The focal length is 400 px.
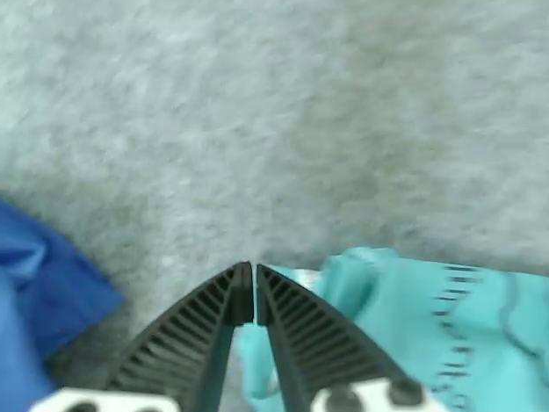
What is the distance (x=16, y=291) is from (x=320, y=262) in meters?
0.127

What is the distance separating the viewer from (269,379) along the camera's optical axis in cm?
16.5

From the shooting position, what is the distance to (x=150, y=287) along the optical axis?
0.622ft

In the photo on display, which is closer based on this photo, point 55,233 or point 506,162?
point 55,233

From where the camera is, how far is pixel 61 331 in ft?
0.527

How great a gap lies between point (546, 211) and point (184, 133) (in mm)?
191

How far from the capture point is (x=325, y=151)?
0.647ft

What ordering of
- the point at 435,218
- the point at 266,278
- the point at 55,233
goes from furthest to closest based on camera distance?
1. the point at 435,218
2. the point at 55,233
3. the point at 266,278

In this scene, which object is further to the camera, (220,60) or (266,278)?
(220,60)

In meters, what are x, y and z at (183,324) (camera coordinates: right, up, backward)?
(-0.023, -0.029, -0.099)

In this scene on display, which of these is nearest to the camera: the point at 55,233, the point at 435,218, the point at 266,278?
the point at 266,278

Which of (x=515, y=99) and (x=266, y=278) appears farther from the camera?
(x=515, y=99)

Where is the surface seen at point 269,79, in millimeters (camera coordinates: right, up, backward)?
(-3, 62, -194)

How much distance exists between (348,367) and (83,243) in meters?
0.147

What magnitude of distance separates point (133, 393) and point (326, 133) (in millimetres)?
150

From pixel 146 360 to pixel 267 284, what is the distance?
43mm

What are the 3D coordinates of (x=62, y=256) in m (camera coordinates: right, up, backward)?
(-0.090, -0.022, -0.169)

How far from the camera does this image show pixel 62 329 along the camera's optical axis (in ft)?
0.527

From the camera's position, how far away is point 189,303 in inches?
4.23

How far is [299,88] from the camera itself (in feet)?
0.640

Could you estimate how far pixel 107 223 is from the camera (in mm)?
187

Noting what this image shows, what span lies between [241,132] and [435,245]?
114 millimetres

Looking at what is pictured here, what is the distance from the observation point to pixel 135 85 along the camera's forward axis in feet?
0.615
